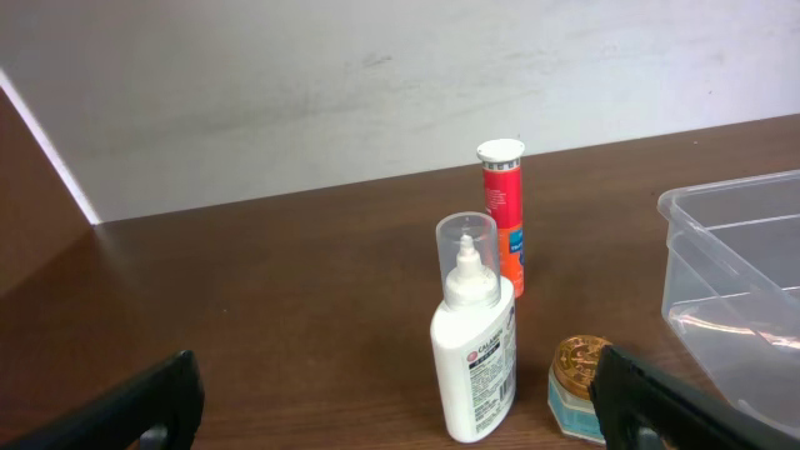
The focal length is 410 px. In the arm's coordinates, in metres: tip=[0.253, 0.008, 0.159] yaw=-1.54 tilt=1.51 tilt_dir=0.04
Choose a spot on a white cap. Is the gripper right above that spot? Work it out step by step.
White cap: pixel (501, 151)
Spot straight below the gripper: below the image
Error right in the image: about 0.067 m
Error up in the image: about 0.215 m
Image right, in the arm's axes = (cos(yaw), sin(yaw)) = (cos(-1.54), sin(-1.54)) = (0.031, -1.000)
Image up, in the arm's axes = (-sin(yaw), cos(yaw)) = (1.000, 0.031)
Move = error right * image right + error up * image up = 0.067 * (0.031, -1.000) + 0.215 * (1.000, 0.031) = (0.217, -0.060) m
Target = tip + move = (0.253, 0.008) + (0.217, -0.060) = (0.470, -0.052) m
Distance to move = sqrt(0.217^2 + (-0.060)^2) = 0.225 m
Lined up (within 0.02 m)? 0.225 >= 0.02, so no
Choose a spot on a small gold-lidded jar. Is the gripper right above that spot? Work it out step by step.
Small gold-lidded jar: pixel (578, 380)
Spot straight below the gripper: below the image
Error right in the image: about 0.079 m
Error up in the image: about 0.089 m
Image right, in the arm's axes = (cos(yaw), sin(yaw)) = (cos(-1.54), sin(-1.54)) = (0.031, -1.000)
Image up, in the arm's axes = (-sin(yaw), cos(yaw)) = (1.000, 0.031)
Move = error right * image right + error up * image up = 0.079 * (0.031, -1.000) + 0.089 * (1.000, 0.031) = (0.091, -0.076) m
Target = tip + move = (0.253, 0.008) + (0.091, -0.076) = (0.344, -0.068) m
Distance to move = sqrt(0.091^2 + (-0.076)^2) = 0.119 m
Lined up (within 0.02 m)? 0.119 >= 0.02, so no
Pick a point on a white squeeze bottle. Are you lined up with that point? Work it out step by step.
White squeeze bottle: pixel (474, 338)
Spot straight below the gripper: below the image
Error right in the image: about 0.025 m
Error up in the image: about 0.084 m
Image right, in the arm's axes = (cos(yaw), sin(yaw)) = (cos(-1.54), sin(-1.54)) = (0.031, -1.000)
Image up, in the arm's axes = (-sin(yaw), cos(yaw)) = (1.000, 0.031)
Move = error right * image right + error up * image up = 0.025 * (0.031, -1.000) + 0.084 * (1.000, 0.031) = (0.085, -0.022) m
Target = tip + move = (0.253, 0.008) + (0.085, -0.022) = (0.338, -0.014) m
Distance to move = sqrt(0.085^2 + (-0.022)^2) = 0.088 m
Lined up (within 0.02 m)? 0.088 >= 0.02, so no
